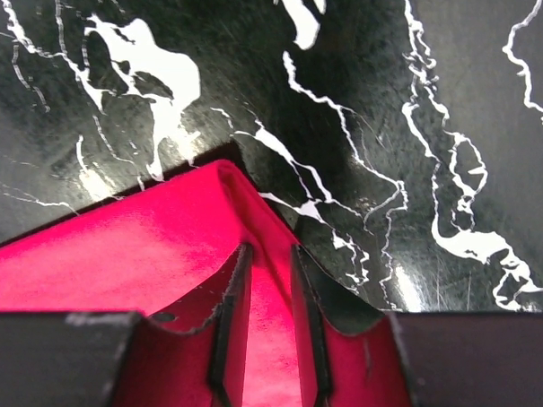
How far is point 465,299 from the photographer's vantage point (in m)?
0.160

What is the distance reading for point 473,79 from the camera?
0.369 feet

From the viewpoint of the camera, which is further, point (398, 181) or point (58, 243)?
point (58, 243)

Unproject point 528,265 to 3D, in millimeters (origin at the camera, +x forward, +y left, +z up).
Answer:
(148, -110, -27)

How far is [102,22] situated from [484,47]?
12.0 cm

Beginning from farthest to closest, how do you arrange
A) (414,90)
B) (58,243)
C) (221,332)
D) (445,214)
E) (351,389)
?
(58,243), (445,214), (414,90), (221,332), (351,389)

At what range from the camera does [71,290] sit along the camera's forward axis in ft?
0.567

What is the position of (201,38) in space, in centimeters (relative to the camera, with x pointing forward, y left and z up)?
(11.2, 2.2, 5.3)

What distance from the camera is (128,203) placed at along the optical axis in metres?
0.145

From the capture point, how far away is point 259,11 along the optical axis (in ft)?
0.351

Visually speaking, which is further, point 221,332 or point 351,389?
point 221,332

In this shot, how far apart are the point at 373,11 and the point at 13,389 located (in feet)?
0.387

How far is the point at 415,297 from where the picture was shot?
16.1cm

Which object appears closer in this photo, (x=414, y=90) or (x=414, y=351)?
(x=414, y=351)

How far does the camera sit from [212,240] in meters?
0.151

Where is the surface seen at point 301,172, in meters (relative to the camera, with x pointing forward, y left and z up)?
(0.133, -0.011, 0.012)

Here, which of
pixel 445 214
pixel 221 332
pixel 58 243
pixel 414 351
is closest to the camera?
pixel 414 351

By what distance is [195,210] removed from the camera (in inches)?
5.69

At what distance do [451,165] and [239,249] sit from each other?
0.085 metres

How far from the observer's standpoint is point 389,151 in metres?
0.127

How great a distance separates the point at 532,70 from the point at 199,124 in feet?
0.363

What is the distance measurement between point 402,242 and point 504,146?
0.169 feet
